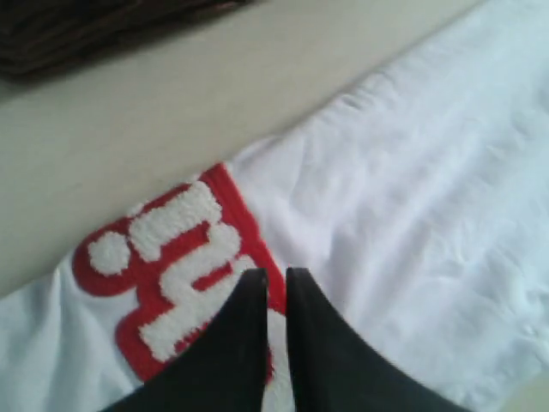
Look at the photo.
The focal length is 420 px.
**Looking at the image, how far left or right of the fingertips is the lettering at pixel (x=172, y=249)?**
left: 5.7 cm

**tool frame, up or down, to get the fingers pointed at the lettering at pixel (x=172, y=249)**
down

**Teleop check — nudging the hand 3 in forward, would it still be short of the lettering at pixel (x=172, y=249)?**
yes

